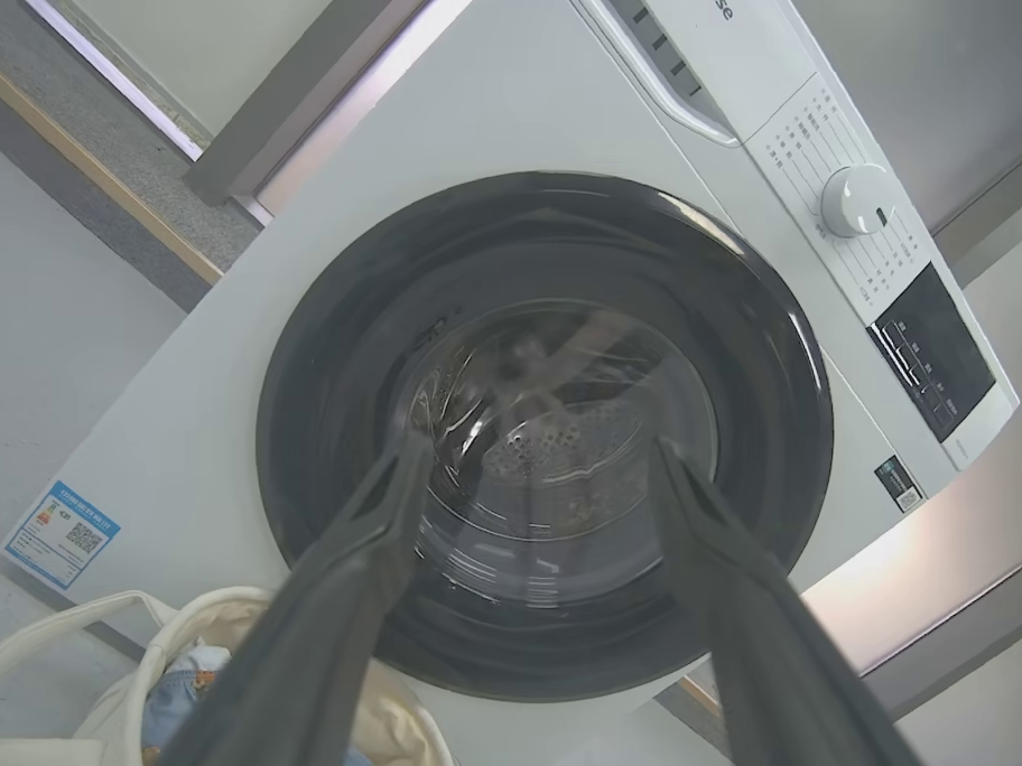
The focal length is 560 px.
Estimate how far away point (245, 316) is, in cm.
42.8
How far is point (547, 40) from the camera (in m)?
0.38
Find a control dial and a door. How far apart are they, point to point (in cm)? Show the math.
Control dial: pixel (855, 201), depth ~ 42.4 cm
Door: pixel (332, 369), depth ~ 42.8 cm
Gap in the image plane ~ 42.5 cm
Depth gap = 42.8 - 42.4 = 0.4 cm
Distance = sqrt(gap in the image plane**2 + depth gap**2) = sqrt(42.5**2 + 0.4**2) = 42.5 cm
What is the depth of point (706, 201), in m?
0.42
